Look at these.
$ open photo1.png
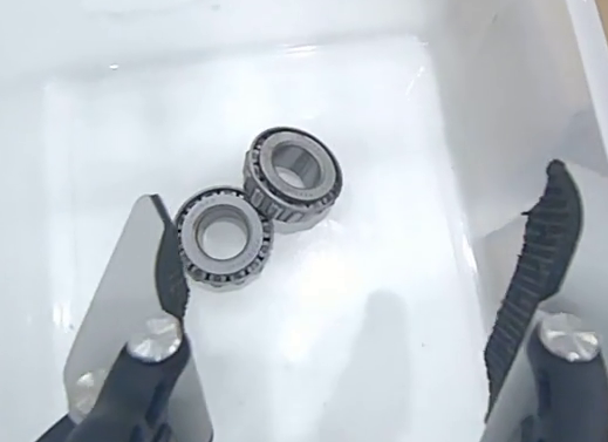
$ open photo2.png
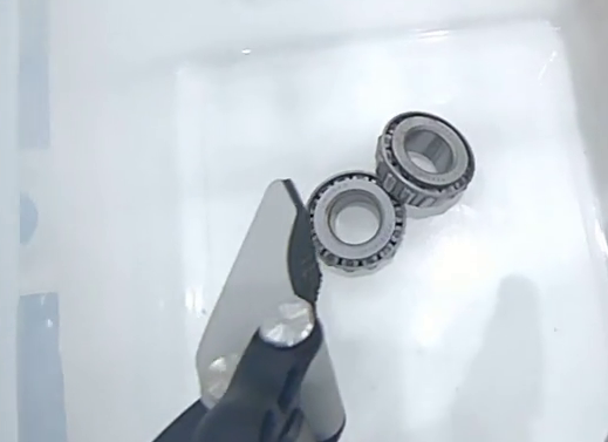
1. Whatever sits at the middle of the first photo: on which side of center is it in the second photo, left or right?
right
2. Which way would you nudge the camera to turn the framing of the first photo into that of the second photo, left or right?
left
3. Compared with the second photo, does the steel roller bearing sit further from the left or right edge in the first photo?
right
